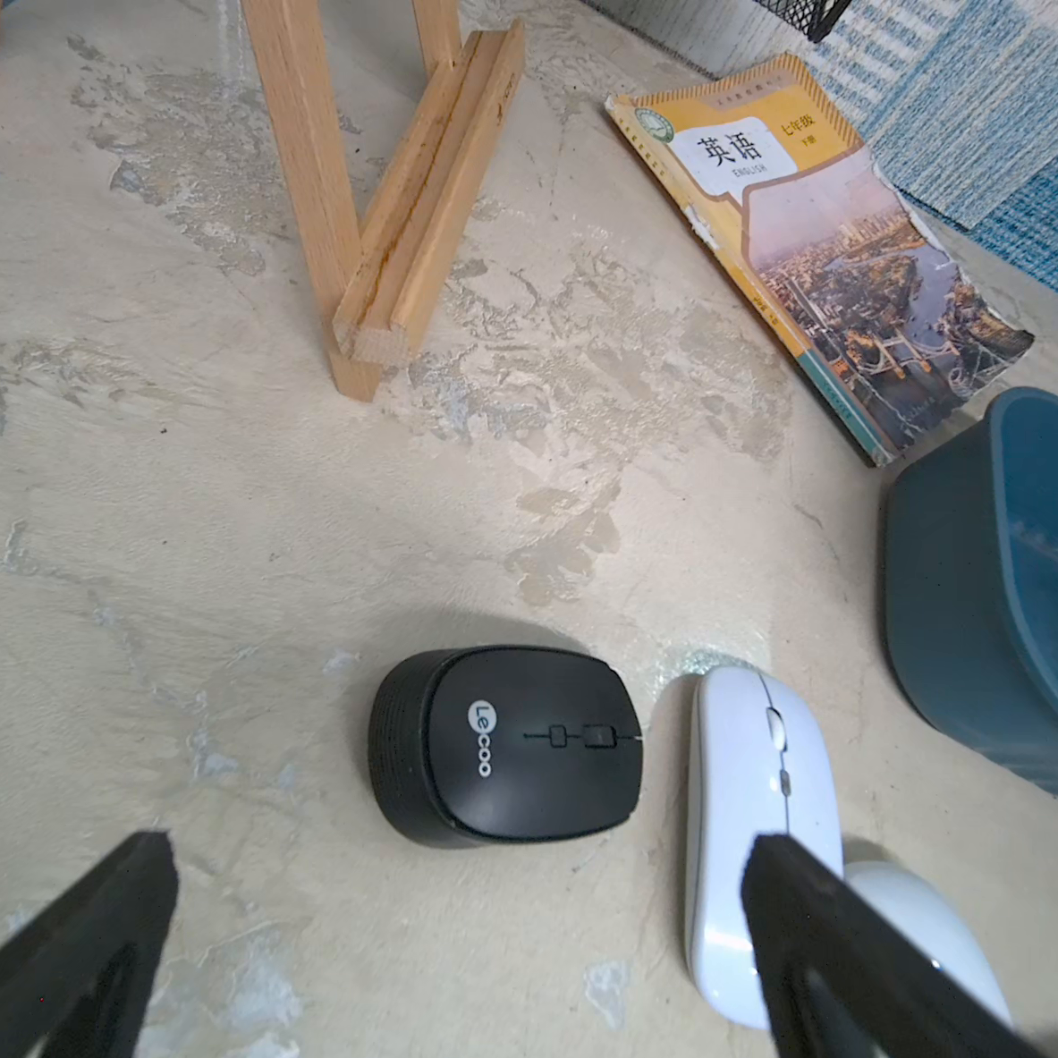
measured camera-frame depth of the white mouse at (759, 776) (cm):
21.0
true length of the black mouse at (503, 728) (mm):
92
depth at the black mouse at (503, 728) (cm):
18.3
